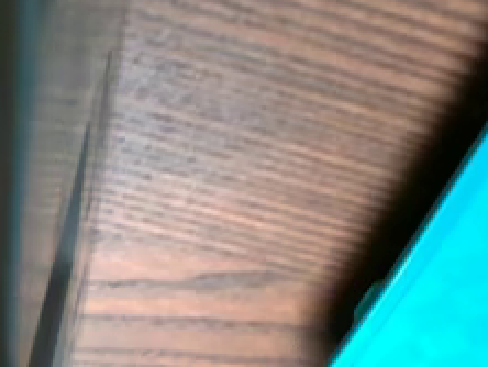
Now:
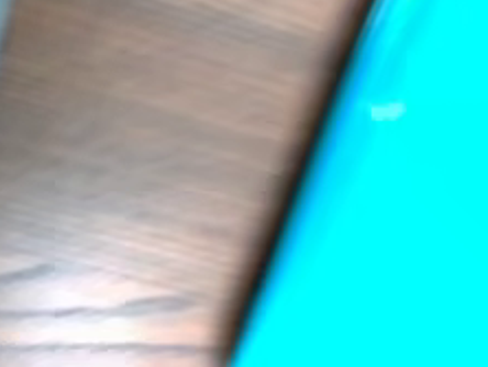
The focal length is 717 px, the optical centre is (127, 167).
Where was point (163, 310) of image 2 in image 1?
[245, 285]
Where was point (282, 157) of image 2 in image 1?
[427, 112]
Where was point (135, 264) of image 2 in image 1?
[213, 233]
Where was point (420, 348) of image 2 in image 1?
out of view
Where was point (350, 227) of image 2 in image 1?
out of view
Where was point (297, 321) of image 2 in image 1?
[414, 306]
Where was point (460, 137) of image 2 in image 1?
out of view
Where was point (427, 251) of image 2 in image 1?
out of view
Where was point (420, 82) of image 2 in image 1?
out of view
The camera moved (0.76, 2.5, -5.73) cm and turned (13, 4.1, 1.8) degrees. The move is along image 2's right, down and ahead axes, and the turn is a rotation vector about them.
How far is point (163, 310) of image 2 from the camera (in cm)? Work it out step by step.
In image 1: (245, 285)
Lens distortion: small
Without the rotation = (245, 285) rotated by (-13, -4.1, -1.8) degrees = (205, 456)
Shift in y = 456 - 310 = 146 px
Pixels from centre = 456 - 167 = 289 px
Depth = (focal length · move down - pixels from centre · move ahead) / shift = (717 · 2.5 - 289 · (-5.73)) / 146 = (1792.5 - (-1655.97)) / 146 = 3448.47 / 146 = 23.6 cm
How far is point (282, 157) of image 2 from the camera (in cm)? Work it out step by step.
In image 1: (427, 112)
Lens distortion: small
Without the rotation = (427, 112) rotated by (-13, -4.1, -1.8) degrees = (371, 266)
Shift in y = 266 - 157 = 109 px
Pixels from centre = 266 - 167 = 99 px
Depth = (focal length · move down - pixels from centre · move ahead) / shift = (717 · 2.5 - 99 · (-5.73)) / 109 = (1792.5 - (-567.27)) / 109 = 2359.77 / 109 = 21.6 cm
